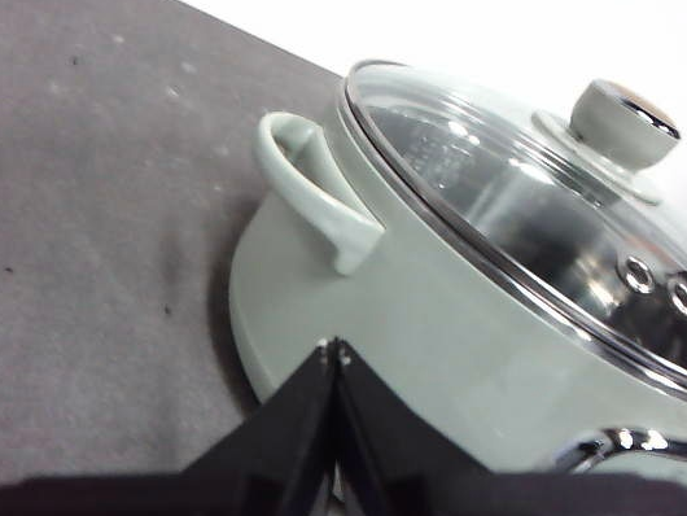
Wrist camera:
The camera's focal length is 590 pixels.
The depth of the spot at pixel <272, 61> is 0.66 m.
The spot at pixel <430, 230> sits 0.20 m from the camera.
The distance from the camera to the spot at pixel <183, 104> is 0.48 m.
